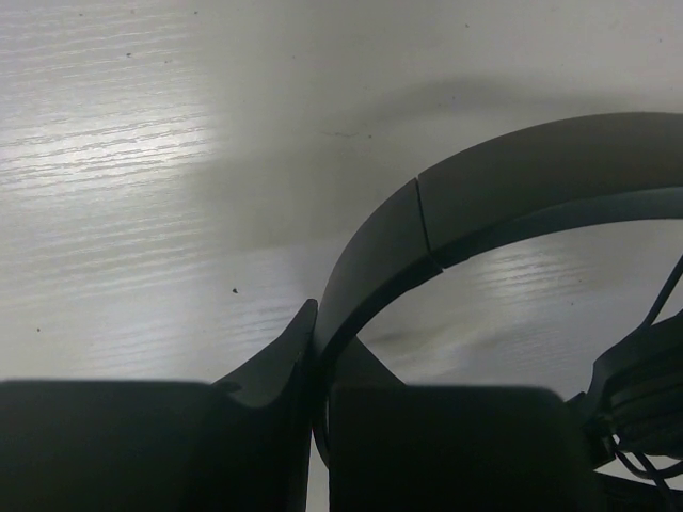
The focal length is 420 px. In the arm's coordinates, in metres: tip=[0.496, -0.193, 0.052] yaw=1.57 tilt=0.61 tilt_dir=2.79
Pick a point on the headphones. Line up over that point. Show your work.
Headphones: at (556, 176)
Spot straight below the gripper: (309, 274)
Error right in the picture ≈ 0.021 m
Error up in the picture ≈ 0.055 m
Picture right, in the arm's axes = (cos(yaw), sin(yaw)) = (cos(1.57), sin(1.57)) = (0.001, 1.000)
Picture up, in the arm's axes = (-sin(yaw), cos(yaw)) = (-1.000, 0.001)
Move = error right × picture right + error up × picture up = 0.021 × (0.001, 1.000) + 0.055 × (-1.000, 0.001) = (-0.055, 0.021) m
New position = tip + move = (0.496, -0.193) + (-0.055, 0.021) = (0.441, -0.172) m
Distance to move = √((-0.055)² + 0.021²) = 0.059 m
Lined up before the move (within 0.02 m)? 0.059 ≥ 0.02, so no
